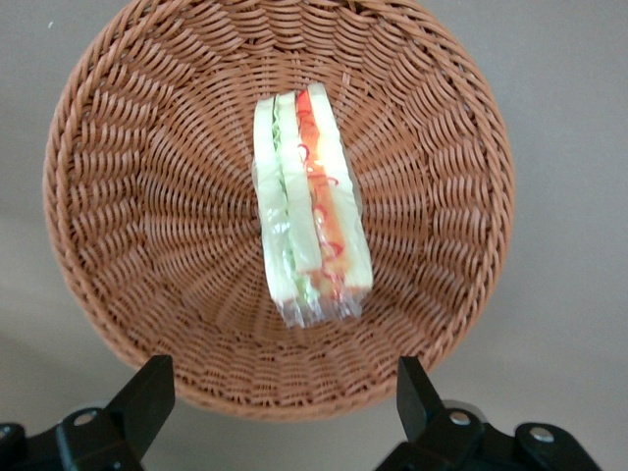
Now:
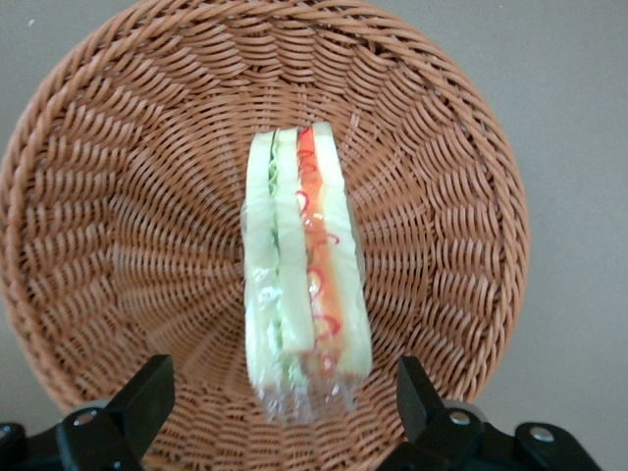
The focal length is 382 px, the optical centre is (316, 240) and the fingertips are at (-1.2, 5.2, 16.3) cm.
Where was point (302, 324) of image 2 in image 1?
[310, 248]
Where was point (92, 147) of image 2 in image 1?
[117, 129]
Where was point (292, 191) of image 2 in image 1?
[294, 145]
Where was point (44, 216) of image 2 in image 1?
[85, 193]
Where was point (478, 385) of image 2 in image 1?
[479, 307]
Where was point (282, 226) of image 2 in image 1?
[287, 174]
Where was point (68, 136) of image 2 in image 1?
[96, 121]
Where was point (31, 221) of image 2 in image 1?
[75, 198]
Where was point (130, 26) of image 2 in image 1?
[138, 14]
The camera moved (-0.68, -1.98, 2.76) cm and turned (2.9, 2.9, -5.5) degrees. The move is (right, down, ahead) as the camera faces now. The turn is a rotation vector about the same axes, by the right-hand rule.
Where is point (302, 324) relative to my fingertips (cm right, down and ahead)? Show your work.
Match in image 1: (310, 248)
Lens distortion: small
With the camera's turn undone = (310, 248) rotated by (-2.9, -2.9, 5.5) degrees = (289, 266)
Parallax in y = 266 - 324 = -58 px
Pixels from centre = 266 - 240 = 26 px
Depth = (focal length × move down - pixels from centre × move ahead) / parallax = (382 × (-1.98) - 26 × 2.76) / (-58) = (-756.36 - 71.76) / (-58) = -828.12 / (-58) = 14.3 cm
Right of the camera = (x - centre x) × depth / focal length = (302 - 316) × 14.3 / 382 = -0.5 cm
Down from the camera = (y - centre y) × depth / focal length = (324 - 240) × 14.3 / 382 = 3.1 cm
From the fingertips = (right, down, depth) - fingertips = (-0.5, 3.1, 14.3) - (-1.2, 5.2, 16.3) = (0.7, -2.1, -2.0) cm
Is that point where the fingertips would close? no
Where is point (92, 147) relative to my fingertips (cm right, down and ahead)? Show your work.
Match in image 1: (117, 129)
Lens distortion: small
With the camera's turn undone = (117, 129) rotated by (-2.9, -2.9, 5.5) degrees = (106, 127)
Parallax in y = 127 - 147 = -20 px
Pixels from centre = 127 - 240 = -113 px
Depth = (focal length × move down - pixels from centre × move ahead) / parallax = (382 × (-1.98) - (-113) × 2.76) / (-20) = (-756.36 - (-311.88)) / (-20) = -444.48 / (-20) = 22.2 cm
Right of the camera = (x - centre x) × depth / focal length = (92 - 316) × 22.2 / 382 = -13.0 cm
Down from the camera = (y - centre y) × depth / focal length = (147 - 240) × 22.2 / 382 = -5.4 cm
From the fingertips = (right, down, depth) - fingertips = (-13.0, -5.4, 22.2) - (-1.2, 5.2, 16.3) = (-11.8, -10.6, 5.9) cm
Is that point where the fingertips would close? no
